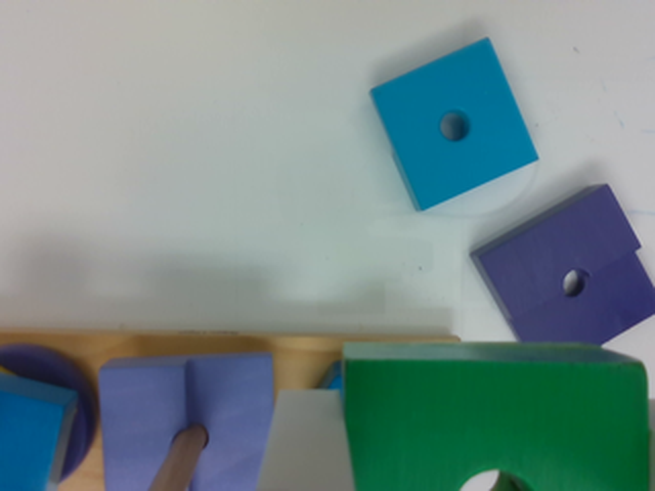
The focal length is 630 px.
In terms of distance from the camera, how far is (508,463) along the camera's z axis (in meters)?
0.108

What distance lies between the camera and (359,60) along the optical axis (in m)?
0.349

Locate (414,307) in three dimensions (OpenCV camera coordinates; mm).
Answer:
(50, 37, 360)

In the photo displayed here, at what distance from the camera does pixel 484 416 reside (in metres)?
0.109

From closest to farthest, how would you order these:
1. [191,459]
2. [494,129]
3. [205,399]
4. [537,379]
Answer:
[537,379], [191,459], [205,399], [494,129]

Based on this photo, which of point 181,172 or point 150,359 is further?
point 181,172

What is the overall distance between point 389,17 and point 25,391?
26.2 cm

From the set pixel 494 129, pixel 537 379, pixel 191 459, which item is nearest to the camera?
pixel 537 379

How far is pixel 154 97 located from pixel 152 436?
0.179 m

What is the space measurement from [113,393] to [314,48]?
0.208m

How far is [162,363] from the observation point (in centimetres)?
30.1

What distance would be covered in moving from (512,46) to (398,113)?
80 mm

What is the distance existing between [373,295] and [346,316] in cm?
1.9

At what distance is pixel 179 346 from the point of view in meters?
0.336

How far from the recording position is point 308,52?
0.347 m

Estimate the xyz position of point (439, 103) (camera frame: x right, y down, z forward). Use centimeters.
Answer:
(5.9, -7.5, 33.4)

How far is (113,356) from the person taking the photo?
335 mm

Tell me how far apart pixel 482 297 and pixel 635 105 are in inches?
5.45

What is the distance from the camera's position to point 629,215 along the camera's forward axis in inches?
14.24

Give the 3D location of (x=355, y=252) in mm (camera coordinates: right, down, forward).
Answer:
(15, 5, 357)

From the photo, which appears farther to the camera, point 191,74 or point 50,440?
point 191,74

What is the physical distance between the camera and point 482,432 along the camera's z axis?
0.357 ft

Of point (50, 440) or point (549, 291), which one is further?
point (549, 291)
